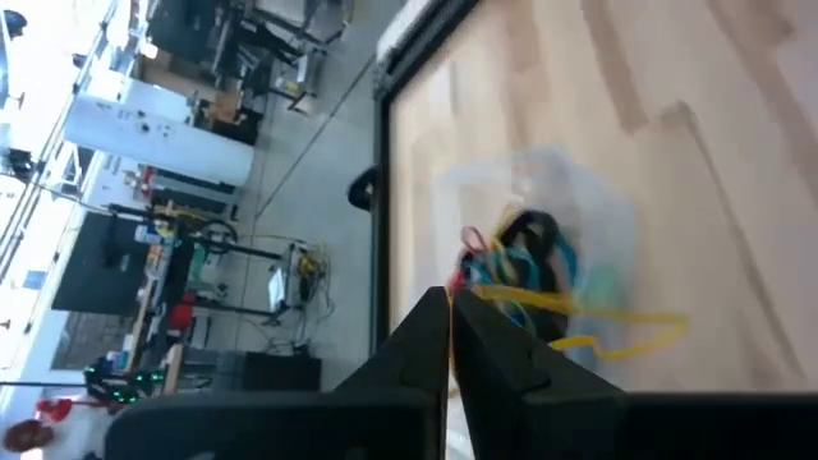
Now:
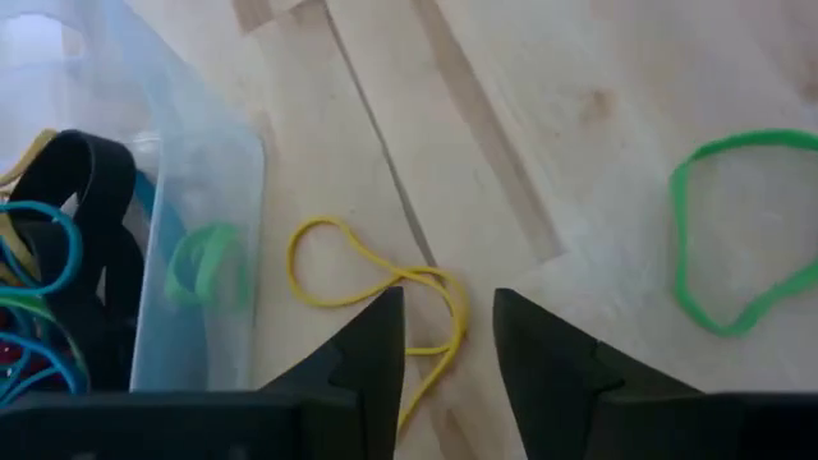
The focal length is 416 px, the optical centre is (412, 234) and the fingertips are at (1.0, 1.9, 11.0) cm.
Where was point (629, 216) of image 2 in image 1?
out of view
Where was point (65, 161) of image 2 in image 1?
[524, 225]
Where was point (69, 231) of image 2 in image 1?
[530, 263]
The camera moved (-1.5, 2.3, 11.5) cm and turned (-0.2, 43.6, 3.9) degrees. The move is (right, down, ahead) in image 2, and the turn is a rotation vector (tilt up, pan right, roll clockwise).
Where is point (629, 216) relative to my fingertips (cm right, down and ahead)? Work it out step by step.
Same point in image 1: out of view, so can't triangulate
Estimated depth: about 13.9 cm
Right of the camera = (x - centre x) * depth / focal length = (629 - 412) * 13.9 / 416 = 7.3 cm
Down from the camera = (y - centre y) * depth / focal length = (216 - 234) * 13.9 / 416 = -0.6 cm
From the fingertips = (right, down, depth) - fingertips = (7.3, -0.6, 13.9) - (1.0, 1.9, 11.0) = (6.3, -2.5, 2.9) cm
If I closed now, would that point be between the fingertips? no
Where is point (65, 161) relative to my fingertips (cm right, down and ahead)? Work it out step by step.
Same point in image 1: (524, 225)
Lens distortion: small
Without the rotation = (524, 225) rotated by (0.2, -43.6, -3.9) degrees = (185, 226)
Parallax in x = 185 - 65 = 120 px
Pixels from centre = 185 - 412 = -227 px
Depth = (focal length * move right - pixels from centre * move ahead) / parallax = (416 * (-1.5) - (-227) * 11.5) / 120 = (-624 - (-2610.5)) / 120 = 1986.5 / 120 = 16.6 cm
Right of the camera: about -14.1 cm
Down from the camera: about -2.9 cm
From the fingertips = (right, down, depth) - fingertips = (-14.1, -2.9, 16.6) - (1.0, 1.9, 11.0) = (-15.1, -4.8, 5.6) cm
If I closed now, would that point be between the fingertips? no
